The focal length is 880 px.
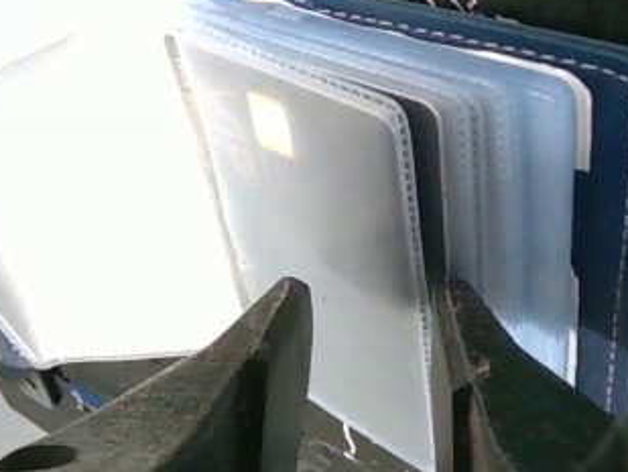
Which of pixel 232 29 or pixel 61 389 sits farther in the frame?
pixel 61 389

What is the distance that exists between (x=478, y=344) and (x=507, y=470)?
0.142 ft

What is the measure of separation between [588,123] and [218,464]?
0.072 meters

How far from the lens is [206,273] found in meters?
0.194

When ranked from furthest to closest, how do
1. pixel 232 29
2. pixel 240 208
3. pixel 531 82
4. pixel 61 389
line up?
pixel 61 389 > pixel 240 208 > pixel 232 29 > pixel 531 82

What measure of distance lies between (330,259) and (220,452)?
86 mm

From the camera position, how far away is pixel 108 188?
0.585ft

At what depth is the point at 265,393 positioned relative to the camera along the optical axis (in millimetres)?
103

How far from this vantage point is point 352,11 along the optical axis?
13.8 cm

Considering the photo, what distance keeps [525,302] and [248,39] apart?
0.210 ft

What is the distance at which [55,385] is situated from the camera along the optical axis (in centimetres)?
36.1

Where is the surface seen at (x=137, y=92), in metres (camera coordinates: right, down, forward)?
(-0.032, -0.027, 0.165)

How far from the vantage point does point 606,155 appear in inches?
4.83

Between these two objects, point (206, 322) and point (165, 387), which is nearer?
point (165, 387)

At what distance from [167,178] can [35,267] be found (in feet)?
0.117

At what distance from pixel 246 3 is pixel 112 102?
0.111 feet

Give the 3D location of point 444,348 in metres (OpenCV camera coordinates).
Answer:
(0.018, 0.015, 0.118)

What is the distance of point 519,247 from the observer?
140mm

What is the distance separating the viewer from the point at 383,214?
5.80 inches

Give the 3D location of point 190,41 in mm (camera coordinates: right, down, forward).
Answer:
(-21, -34, 155)

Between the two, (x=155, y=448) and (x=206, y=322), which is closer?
(x=155, y=448)

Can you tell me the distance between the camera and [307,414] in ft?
0.806

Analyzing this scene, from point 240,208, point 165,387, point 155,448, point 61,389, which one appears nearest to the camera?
point 155,448
